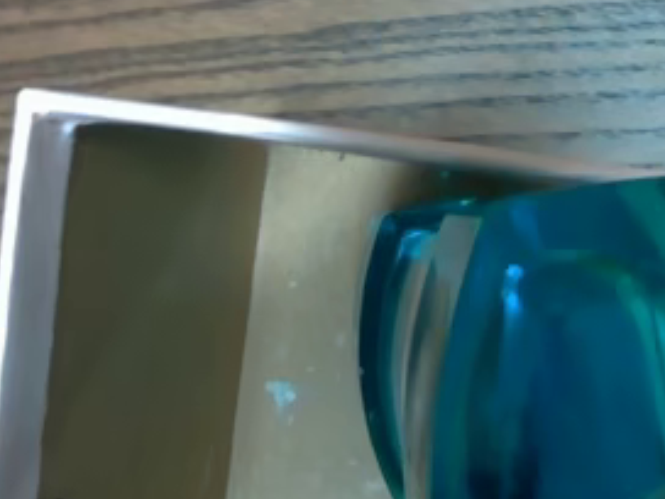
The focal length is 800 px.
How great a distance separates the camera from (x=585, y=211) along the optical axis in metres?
0.097

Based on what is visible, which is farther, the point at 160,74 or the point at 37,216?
the point at 160,74

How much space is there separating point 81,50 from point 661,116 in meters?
0.151

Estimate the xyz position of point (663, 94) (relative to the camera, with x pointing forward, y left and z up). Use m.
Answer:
(0.185, -0.080, 0.038)

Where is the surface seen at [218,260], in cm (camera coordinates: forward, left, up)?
(18.3, 2.5, -0.2)

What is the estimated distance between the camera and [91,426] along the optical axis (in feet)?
0.438

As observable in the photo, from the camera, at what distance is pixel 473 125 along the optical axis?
0.196 metres

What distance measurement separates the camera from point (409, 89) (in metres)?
0.199

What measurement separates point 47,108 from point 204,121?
0.021 metres

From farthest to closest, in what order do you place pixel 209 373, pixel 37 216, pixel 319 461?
pixel 319 461 > pixel 209 373 > pixel 37 216

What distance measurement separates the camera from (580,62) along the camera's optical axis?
18.9 centimetres

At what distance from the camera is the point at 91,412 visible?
0.133m

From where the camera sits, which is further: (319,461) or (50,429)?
(319,461)

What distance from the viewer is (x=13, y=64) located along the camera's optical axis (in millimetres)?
223

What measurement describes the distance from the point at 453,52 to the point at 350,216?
0.049m

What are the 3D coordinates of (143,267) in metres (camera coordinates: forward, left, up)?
(0.143, 0.033, -0.003)

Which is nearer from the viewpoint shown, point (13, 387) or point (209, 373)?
point (13, 387)

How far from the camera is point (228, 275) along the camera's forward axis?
0.624ft

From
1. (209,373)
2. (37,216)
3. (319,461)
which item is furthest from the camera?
(319,461)

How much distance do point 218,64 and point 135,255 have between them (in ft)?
0.282

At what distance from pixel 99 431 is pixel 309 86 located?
4.14 inches

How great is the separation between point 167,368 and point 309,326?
2.14 inches

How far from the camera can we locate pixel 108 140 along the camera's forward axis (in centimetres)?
12.3
